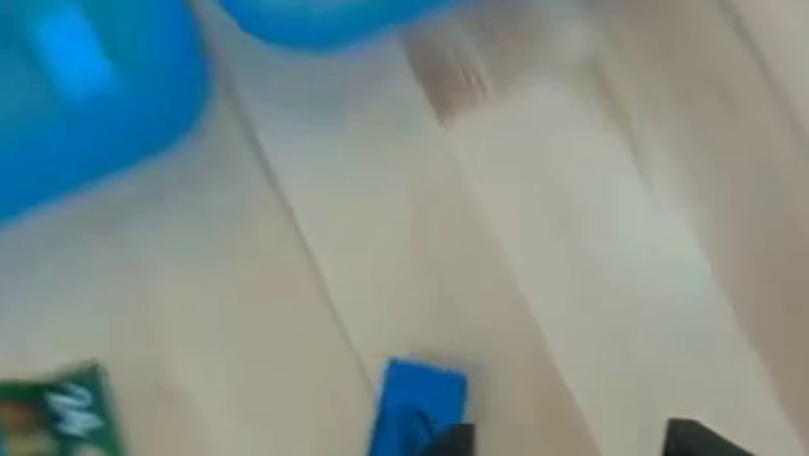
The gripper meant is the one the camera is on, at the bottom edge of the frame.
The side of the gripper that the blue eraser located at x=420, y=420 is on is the left.
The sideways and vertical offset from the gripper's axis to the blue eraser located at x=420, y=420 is 3 cm left and 3 cm down.
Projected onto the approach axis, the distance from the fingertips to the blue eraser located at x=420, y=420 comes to 6 cm.
